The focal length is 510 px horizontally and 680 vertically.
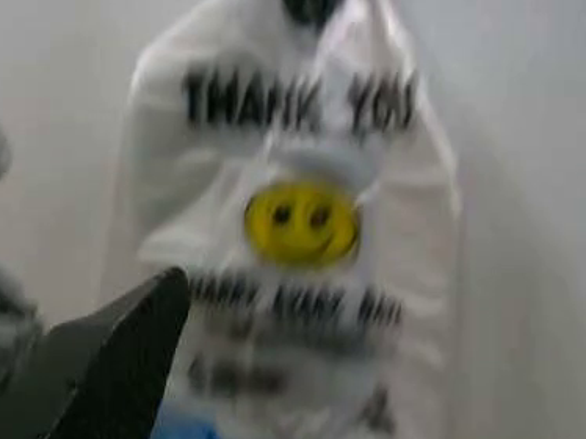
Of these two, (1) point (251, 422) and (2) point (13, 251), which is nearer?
(1) point (251, 422)

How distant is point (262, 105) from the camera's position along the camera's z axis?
0.505 metres

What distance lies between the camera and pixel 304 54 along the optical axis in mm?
496

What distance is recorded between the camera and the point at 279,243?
0.489m

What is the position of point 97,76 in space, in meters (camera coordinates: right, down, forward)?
(-0.220, -0.121, 0.616)

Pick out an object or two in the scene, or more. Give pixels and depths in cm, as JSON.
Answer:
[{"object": "hanging bag", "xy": [304, 243], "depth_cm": 48.4}]

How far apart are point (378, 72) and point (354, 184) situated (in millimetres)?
77

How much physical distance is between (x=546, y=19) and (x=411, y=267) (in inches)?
8.07

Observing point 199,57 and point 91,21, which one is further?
point 91,21

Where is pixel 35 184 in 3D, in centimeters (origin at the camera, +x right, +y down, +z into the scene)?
(-31.1, -3.0, 65.6)

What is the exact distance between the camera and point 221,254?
50.2 centimetres

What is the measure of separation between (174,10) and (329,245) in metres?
0.264

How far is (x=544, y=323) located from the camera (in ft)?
1.450

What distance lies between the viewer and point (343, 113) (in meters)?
0.477

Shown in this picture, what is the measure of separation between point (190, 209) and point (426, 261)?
23.6 centimetres

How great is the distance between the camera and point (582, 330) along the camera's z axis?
0.430 metres

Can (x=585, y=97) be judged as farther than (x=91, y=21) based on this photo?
No

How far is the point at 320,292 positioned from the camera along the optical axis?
479 mm
